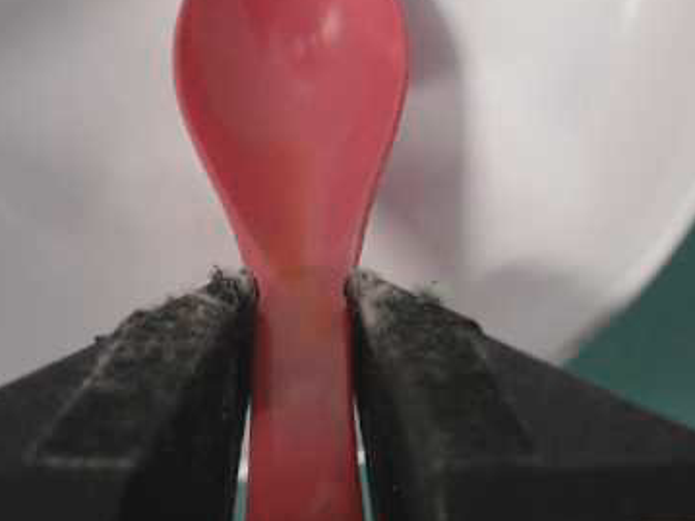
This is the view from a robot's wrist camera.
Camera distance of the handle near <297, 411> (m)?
Looks like 0.153 metres.

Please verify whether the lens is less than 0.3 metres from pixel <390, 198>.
yes

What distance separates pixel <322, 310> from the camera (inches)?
It's 6.4 inches away.

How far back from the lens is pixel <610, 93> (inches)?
7.1 inches or so.

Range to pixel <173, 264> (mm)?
Around 201 millimetres.

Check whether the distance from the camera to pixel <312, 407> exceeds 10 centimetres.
yes

